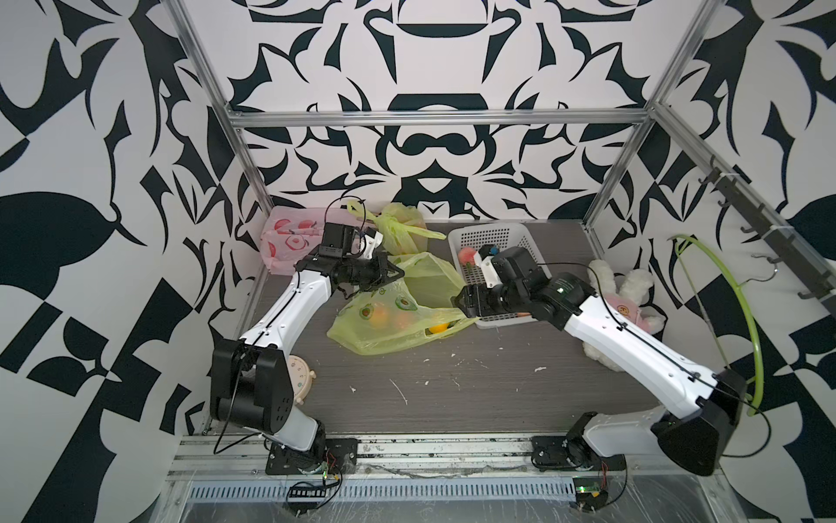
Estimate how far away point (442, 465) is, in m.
0.743
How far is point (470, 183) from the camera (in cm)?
115.1
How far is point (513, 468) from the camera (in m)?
0.737
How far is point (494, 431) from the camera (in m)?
0.791
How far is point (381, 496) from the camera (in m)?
0.706
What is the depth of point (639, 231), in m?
1.006
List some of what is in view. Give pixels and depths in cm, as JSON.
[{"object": "aluminium frame bar", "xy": [385, 118], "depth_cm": 95.9}]
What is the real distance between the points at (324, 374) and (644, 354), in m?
0.726
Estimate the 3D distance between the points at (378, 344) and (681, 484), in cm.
74.1
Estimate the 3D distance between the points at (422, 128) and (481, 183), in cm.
29.3
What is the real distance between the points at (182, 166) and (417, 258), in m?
0.607
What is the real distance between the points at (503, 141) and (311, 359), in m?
0.856
